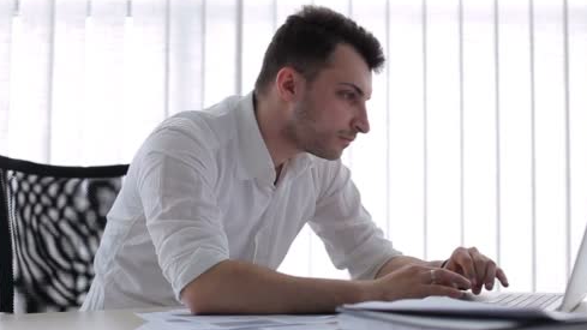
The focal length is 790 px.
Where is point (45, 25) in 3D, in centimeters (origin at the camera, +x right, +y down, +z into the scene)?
(-85, -48, 275)

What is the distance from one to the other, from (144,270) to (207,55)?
131cm

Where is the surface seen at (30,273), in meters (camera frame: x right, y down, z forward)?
(-0.55, 0.23, 1.68)

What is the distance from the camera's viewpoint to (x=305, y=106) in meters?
1.81

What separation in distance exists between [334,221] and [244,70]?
107 centimetres

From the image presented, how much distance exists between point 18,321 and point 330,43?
1005 millimetres

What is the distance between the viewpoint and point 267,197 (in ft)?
5.68

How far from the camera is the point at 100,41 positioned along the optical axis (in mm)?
2764

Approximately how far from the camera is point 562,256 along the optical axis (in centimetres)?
287

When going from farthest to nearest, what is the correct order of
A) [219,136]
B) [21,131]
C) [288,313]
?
[21,131] > [219,136] > [288,313]

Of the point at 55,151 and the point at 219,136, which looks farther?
the point at 55,151

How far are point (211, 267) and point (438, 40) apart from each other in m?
1.87

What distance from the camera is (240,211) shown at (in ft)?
5.61

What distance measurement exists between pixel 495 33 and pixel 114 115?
4.61 feet

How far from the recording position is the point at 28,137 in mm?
2715

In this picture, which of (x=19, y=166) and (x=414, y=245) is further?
(x=414, y=245)

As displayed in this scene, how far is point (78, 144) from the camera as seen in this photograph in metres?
2.72

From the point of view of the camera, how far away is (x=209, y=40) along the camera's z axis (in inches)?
111

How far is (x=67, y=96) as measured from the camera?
2.75 m

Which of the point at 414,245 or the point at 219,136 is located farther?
the point at 414,245

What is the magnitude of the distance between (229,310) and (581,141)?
2106 mm

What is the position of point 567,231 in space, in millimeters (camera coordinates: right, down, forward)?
(1002, 242, 2873)

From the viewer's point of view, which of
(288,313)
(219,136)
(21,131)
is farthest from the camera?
(21,131)
